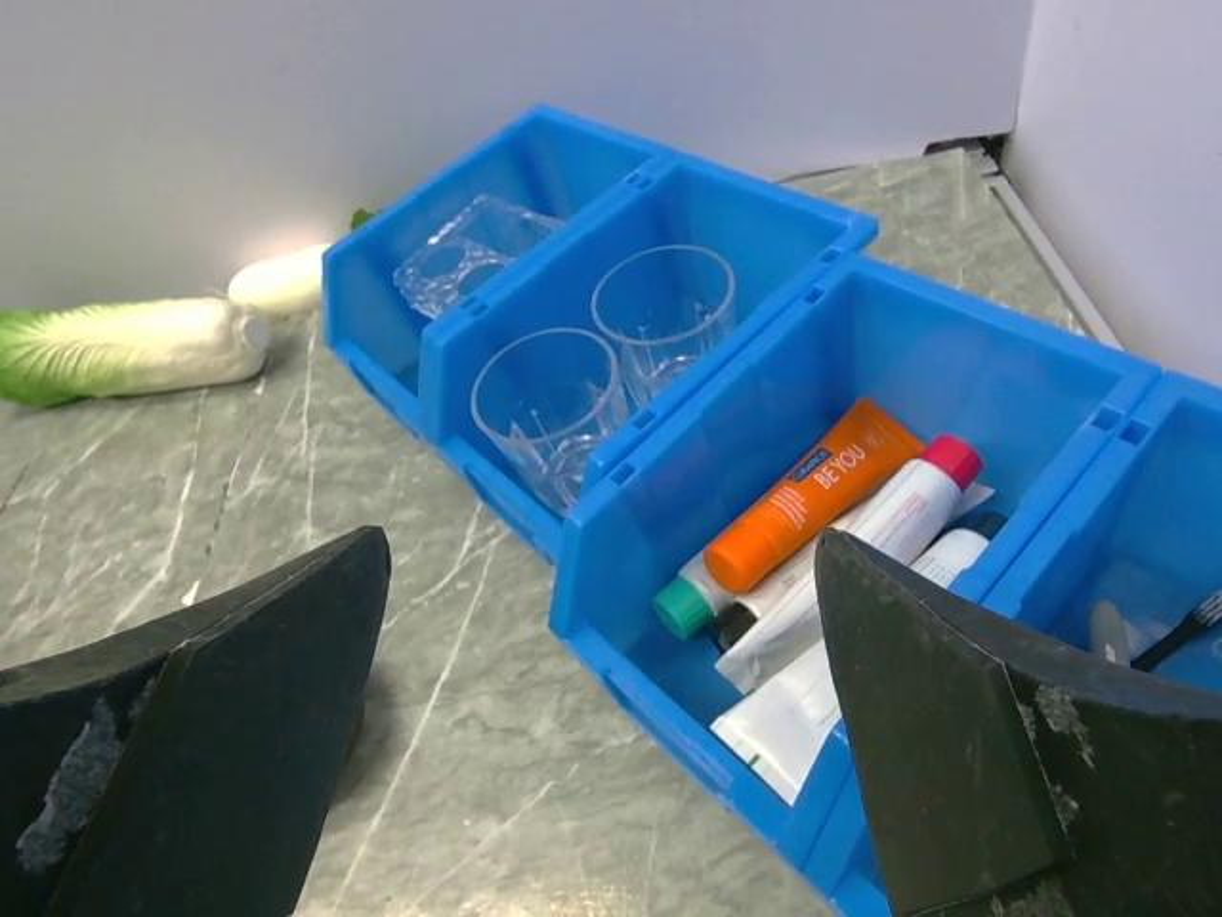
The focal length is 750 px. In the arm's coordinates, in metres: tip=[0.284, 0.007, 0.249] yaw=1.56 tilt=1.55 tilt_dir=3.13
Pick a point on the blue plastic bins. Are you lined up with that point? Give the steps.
Blue plastic bins: pixel (632, 516)
Where the gripper would land if lowered straight down: (742, 796)
Offset right in the picture: about -0.035 m
Offset up in the picture: about 0.116 m
Picture right, in the arm's axes = (cos(yaw), sin(yaw)) = (cos(1.56), sin(1.56)) = (0.011, 1.000)
Picture up, in the arm's axes = (-sin(yaw), cos(yaw)) = (-1.000, 0.011)
Move = offset right * picture right + offset up * picture up = -0.035 * (0.011, 1.000) + 0.116 * (-1.000, 0.011) = (-0.116, -0.034) m
Goal = tip + move = (0.284, 0.007) + (-0.116, -0.034) = (0.168, -0.027) m
Distance to move = sqrt((-0.116)^2 + (-0.034)^2) = 0.121 m
Lined up (within 0.02 m)? 0.121 >= 0.02, so no
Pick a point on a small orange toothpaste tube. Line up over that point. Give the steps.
Small orange toothpaste tube: pixel (820, 495)
Where the gripper would land if lowered straight down: (742, 796)
Offset right in the picture: about 0.050 m
Offset up in the picture: about 0.144 m
Picture right, in the arm's axes = (cos(yaw), sin(yaw)) = (cos(1.56), sin(1.56)) = (0.011, 1.000)
Picture up, in the arm's axes = (-sin(yaw), cos(yaw)) = (-1.000, 0.011)
Move = offset right * picture right + offset up * picture up = 0.050 * (0.011, 1.000) + 0.144 * (-1.000, 0.011) = (-0.143, 0.052) m
Goal = tip + move = (0.284, 0.007) + (-0.143, 0.052) = (0.141, 0.059) m
Distance to move = sqrt((-0.143)^2 + 0.052^2) = 0.152 m
Lined up before moving (within 0.02 m)? 0.152 >= 0.02, so no
